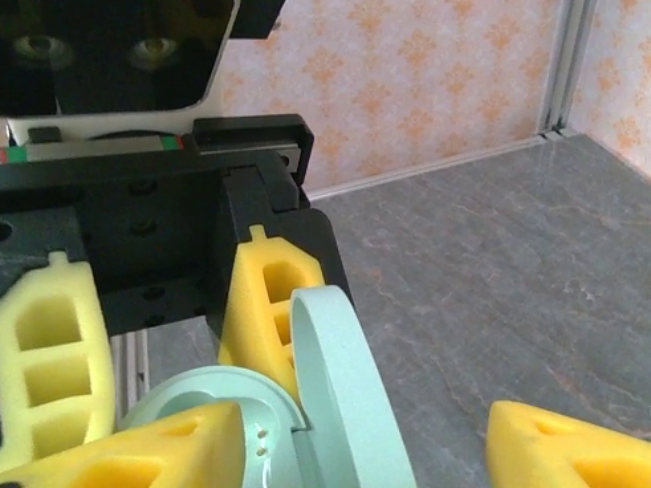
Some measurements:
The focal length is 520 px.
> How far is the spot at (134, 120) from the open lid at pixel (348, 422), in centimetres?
Roughly 10.1 cm.
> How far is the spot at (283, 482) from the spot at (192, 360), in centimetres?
Roughly 48.3 cm.
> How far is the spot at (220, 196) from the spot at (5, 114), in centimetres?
Roughly 5.2 cm.
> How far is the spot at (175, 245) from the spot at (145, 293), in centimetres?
Roughly 1.8 cm.
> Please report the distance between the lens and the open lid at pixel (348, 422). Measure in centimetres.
Depth: 7.7 cm.
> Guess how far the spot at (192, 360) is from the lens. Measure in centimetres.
About 56.5 cm from the camera.
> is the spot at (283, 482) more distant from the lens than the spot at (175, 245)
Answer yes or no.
no
